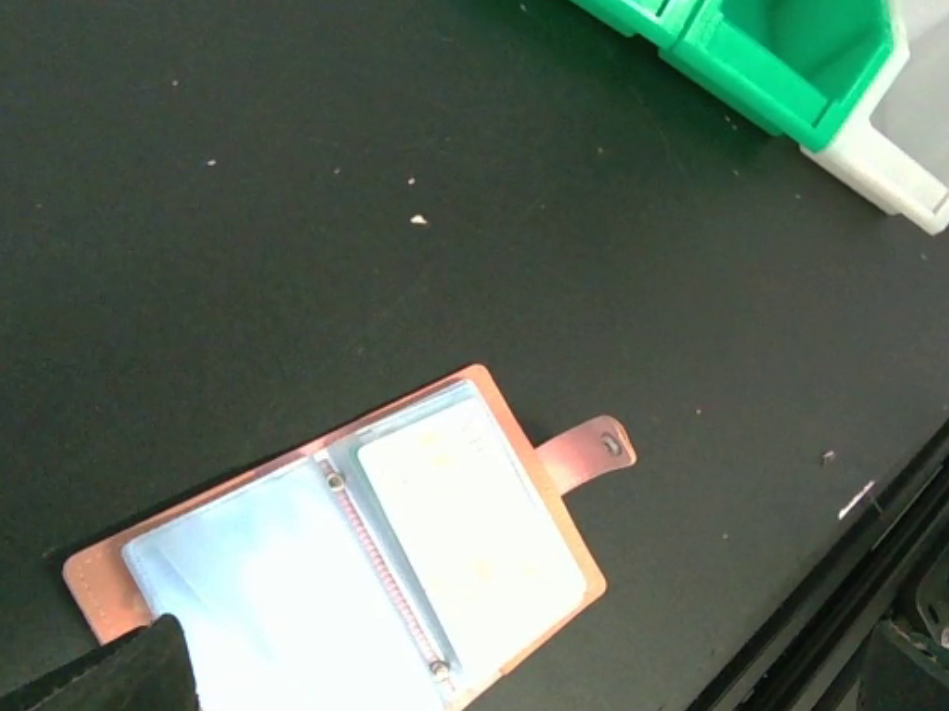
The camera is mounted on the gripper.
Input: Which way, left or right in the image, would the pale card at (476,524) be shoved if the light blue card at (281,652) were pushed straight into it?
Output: right
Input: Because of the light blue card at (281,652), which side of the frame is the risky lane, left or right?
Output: left
